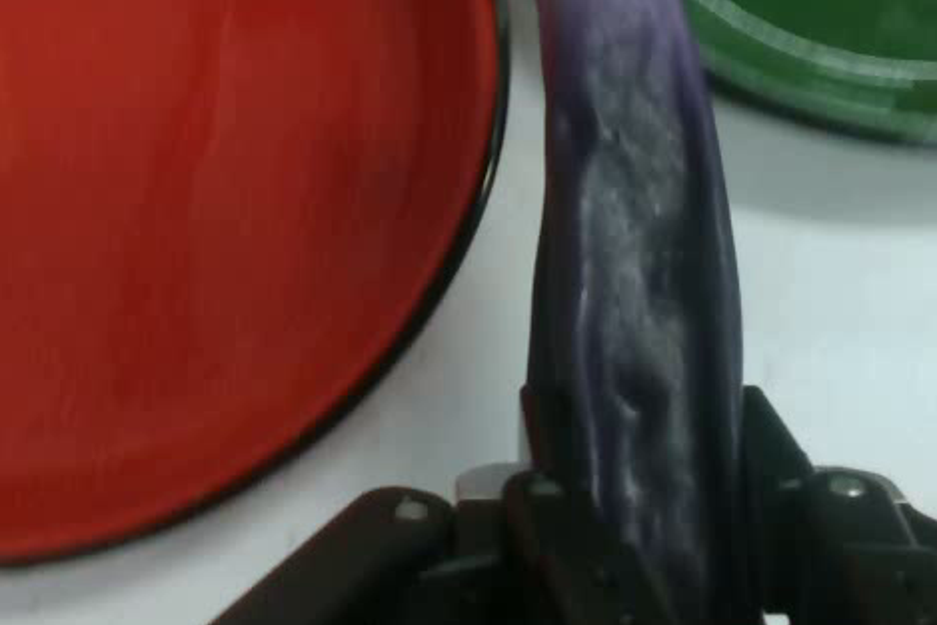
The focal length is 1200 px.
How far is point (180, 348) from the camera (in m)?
0.304
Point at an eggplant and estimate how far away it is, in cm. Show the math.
Location: (632, 396)
Opposite edges: (545, 215), (726, 203)
Size in pixels = √((726 − 545)² + (215 − 203)²) = 181 px
Real size ≈ 2.5 cm
Distance = focal length × real size / size in pixels = 1200 × 2.5 / 181 = 16.6 cm
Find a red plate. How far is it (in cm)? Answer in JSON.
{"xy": [174, 194], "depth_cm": 31.6}
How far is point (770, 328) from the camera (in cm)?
29.6
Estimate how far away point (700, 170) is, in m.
0.169
